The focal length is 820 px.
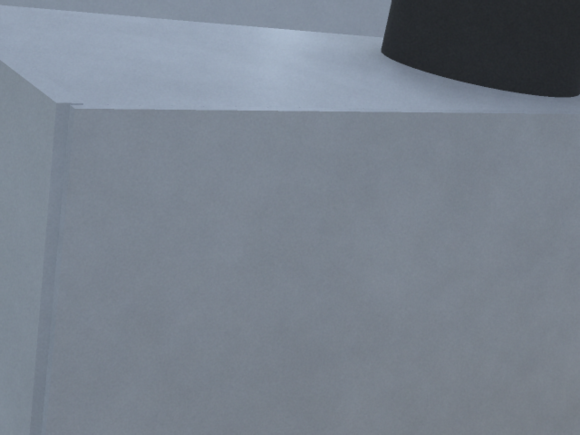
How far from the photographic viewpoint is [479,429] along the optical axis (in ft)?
1.344

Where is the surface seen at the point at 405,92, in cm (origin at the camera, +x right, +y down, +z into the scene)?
(4.6, -5.0, 32.7)

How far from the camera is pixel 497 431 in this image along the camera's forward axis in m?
0.421

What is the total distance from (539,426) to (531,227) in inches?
5.46

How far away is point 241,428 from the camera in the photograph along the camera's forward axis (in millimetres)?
306

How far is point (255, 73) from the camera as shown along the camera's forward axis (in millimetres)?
308

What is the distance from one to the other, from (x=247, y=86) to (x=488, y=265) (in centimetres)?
14.3

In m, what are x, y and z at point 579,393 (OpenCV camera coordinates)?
(0.163, 0.099, 0.459)

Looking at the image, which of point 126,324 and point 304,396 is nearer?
point 126,324

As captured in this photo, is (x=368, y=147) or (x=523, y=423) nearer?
(x=368, y=147)

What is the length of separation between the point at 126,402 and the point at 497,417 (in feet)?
0.725

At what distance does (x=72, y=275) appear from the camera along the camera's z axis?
0.780 feet

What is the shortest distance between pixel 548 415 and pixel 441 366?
116 millimetres

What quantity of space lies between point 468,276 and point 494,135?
0.211 ft

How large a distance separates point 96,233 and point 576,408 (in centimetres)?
33.3

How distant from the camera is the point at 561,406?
45.2 centimetres

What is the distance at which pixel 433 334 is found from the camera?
355 millimetres

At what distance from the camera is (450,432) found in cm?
39.5

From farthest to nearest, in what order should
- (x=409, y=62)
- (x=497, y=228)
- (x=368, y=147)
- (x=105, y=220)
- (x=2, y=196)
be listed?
(x=409, y=62), (x=497, y=228), (x=368, y=147), (x=2, y=196), (x=105, y=220)

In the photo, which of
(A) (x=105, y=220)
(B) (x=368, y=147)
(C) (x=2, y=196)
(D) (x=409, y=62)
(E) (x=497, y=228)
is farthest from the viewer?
(D) (x=409, y=62)

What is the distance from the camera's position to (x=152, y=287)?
0.256 metres

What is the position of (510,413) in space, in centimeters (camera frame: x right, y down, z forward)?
(11.4, 10.1, 42.2)
